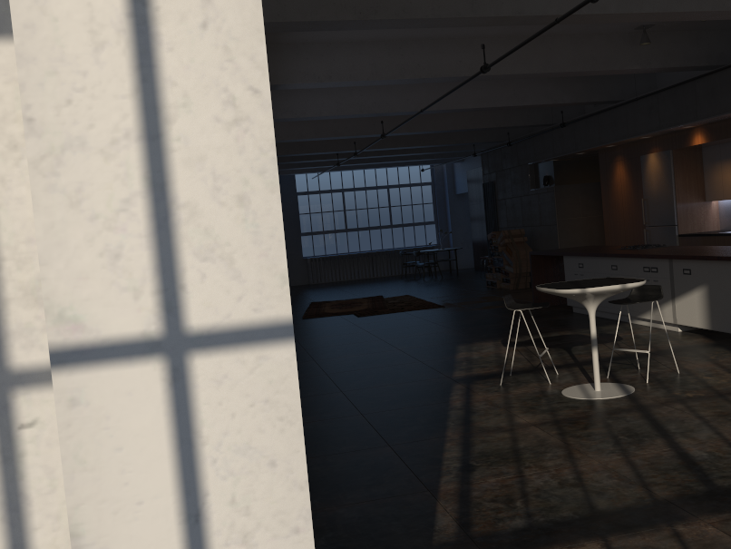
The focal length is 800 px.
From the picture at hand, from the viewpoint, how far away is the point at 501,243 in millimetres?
17543

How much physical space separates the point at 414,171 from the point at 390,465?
22.1 meters

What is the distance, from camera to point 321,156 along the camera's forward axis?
2061cm

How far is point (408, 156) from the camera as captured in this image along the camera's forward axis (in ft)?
75.7

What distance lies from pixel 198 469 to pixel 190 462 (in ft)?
0.06

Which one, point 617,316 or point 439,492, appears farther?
point 617,316

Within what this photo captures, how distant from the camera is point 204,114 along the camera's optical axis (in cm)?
140

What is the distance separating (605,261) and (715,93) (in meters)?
2.78

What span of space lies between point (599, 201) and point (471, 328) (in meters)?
6.29

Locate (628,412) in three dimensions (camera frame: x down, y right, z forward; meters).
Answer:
(1.06, 2.02, 6.06)

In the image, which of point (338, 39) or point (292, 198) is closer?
point (338, 39)

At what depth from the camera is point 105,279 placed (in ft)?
4.52

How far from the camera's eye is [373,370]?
9029 millimetres

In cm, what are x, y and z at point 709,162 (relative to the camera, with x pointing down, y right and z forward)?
(-182, 562, 1279)

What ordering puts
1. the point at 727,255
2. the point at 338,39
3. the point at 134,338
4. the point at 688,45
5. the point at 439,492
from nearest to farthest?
the point at 134,338 < the point at 439,492 < the point at 727,255 < the point at 338,39 < the point at 688,45

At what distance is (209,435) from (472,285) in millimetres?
18351

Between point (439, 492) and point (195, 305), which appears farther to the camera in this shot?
point (439, 492)

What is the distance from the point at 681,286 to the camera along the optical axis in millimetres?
9312

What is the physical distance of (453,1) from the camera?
740 centimetres

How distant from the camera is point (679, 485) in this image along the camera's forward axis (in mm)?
4378

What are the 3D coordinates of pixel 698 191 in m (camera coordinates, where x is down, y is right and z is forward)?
(-1.37, 5.51, 12.97)

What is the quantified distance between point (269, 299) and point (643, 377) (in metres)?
6.45

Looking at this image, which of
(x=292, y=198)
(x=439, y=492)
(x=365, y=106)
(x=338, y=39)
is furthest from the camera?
(x=292, y=198)
